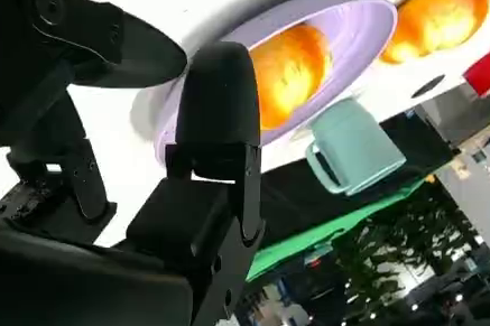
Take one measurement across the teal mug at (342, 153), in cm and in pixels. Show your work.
Physical span ≈ 9.2 cm
Endpoints: (316, 175), (378, 125)
Span in pixels = sqrt((378 - 316)^2 + (175 - 125)^2) = 80 px
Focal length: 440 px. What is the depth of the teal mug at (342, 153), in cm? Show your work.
Distance = focal length * physical span / span in pixels = 440 * 9.2 / 80 = 50.6 cm
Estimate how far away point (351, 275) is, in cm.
390.4
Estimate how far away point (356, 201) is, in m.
1.01
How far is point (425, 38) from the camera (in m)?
0.34
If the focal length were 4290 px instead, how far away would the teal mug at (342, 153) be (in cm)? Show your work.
Distance = focal length * physical span / span in pixels = 4290 * 9.2 / 80 = 493.4 cm
